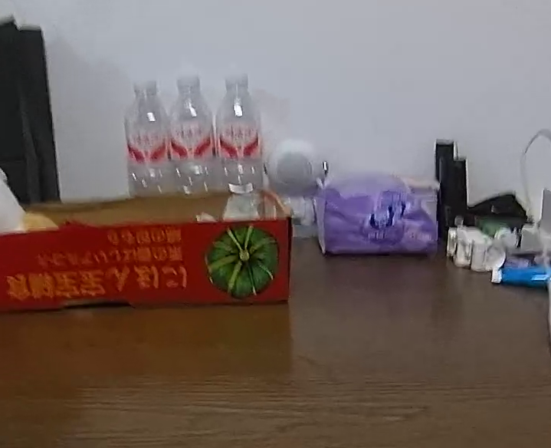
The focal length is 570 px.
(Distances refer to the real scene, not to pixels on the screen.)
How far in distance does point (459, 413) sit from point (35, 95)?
0.67m

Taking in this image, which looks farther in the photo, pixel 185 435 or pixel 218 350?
pixel 218 350

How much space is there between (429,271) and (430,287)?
62 mm

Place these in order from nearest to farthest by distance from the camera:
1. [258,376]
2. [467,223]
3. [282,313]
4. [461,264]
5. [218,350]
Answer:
[258,376], [218,350], [282,313], [461,264], [467,223]

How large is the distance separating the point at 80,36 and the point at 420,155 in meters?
0.52

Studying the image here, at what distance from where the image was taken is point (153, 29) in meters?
0.78

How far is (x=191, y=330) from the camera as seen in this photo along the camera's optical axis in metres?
0.40

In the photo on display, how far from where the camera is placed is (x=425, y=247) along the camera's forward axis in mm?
643

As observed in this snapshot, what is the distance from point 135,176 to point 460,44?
519mm

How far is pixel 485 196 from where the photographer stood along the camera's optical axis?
2.764 feet

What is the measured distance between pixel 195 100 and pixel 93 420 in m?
0.57

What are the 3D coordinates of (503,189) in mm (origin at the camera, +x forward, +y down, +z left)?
(842, -68, -355)

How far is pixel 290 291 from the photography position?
1.627 ft

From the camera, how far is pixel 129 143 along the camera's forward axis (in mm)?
755

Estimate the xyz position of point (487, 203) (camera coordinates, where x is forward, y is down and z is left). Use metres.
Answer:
(0.815, -0.042, -0.318)

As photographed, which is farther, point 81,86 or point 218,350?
point 81,86

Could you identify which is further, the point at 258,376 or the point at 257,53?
the point at 257,53

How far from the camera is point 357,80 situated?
2.650ft

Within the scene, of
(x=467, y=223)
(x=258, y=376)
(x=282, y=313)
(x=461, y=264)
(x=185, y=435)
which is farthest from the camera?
(x=467, y=223)

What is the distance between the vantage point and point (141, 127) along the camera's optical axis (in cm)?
75.6

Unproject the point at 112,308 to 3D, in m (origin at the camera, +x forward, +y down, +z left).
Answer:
(0.448, 0.068, 0.133)

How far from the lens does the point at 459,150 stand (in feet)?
2.72

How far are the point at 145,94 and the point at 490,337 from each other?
0.56 m
